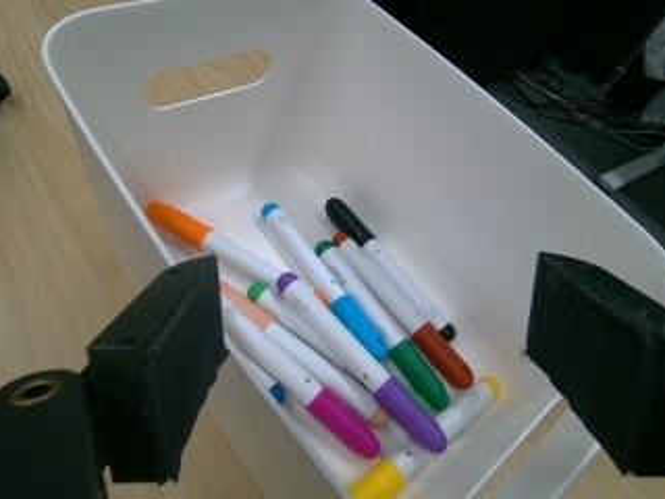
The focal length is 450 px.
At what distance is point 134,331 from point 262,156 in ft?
0.951

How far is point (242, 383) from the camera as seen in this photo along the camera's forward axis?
14.0 cm

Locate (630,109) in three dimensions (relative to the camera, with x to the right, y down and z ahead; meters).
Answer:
(1.301, -0.612, 1.938)

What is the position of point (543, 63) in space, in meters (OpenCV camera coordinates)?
(0.951, -0.838, 2.011)

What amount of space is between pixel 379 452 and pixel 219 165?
215 millimetres

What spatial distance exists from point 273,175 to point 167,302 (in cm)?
28.7

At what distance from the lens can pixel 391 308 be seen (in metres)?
0.313

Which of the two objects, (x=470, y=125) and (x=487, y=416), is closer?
(x=470, y=125)

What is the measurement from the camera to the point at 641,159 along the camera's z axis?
5.571 ft

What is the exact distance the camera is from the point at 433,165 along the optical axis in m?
0.279

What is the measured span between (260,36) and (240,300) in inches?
6.25

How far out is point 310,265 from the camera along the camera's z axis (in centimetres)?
30.5

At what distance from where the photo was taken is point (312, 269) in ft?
1.000

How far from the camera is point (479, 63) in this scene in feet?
5.434

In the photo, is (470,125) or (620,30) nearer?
(470,125)

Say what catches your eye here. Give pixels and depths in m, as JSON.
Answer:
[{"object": "markers", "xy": [356, 321], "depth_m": 0.282}, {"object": "tub", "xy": [439, 134], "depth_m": 0.266}]

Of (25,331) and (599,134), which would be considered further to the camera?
(599,134)

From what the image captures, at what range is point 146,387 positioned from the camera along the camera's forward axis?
0.208ft
